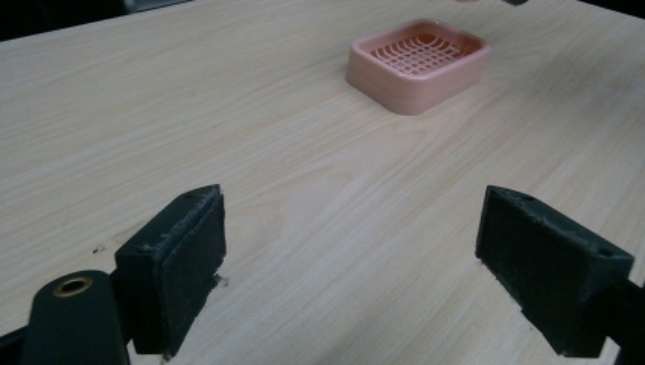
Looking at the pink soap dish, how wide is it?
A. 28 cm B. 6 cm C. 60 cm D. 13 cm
D
